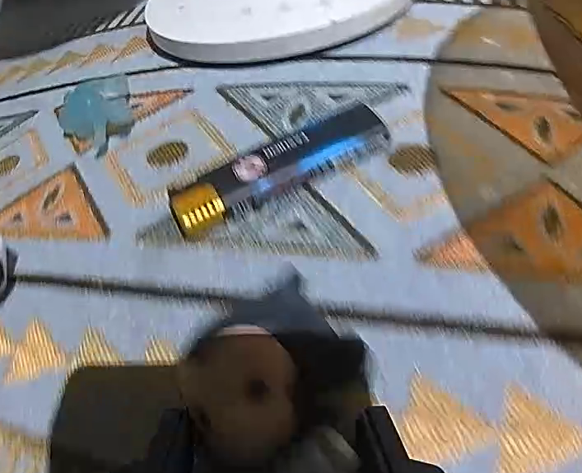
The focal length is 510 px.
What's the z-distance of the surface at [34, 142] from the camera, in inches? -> 9.4 in
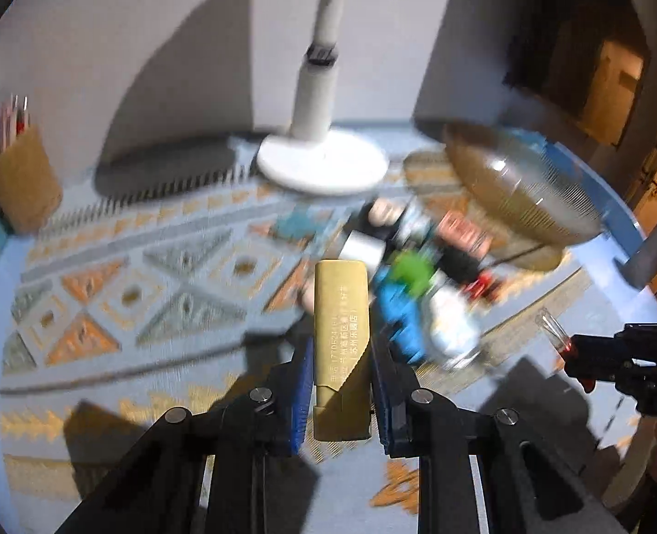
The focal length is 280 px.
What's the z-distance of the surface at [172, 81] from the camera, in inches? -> 10.1 in
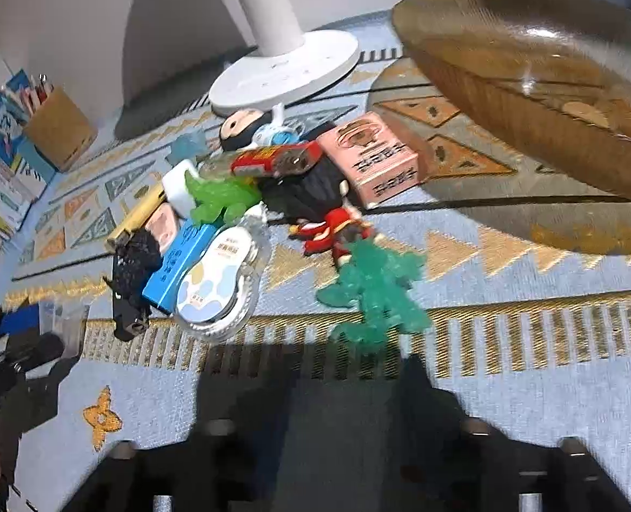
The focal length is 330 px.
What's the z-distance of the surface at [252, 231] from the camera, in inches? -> 6.9 in
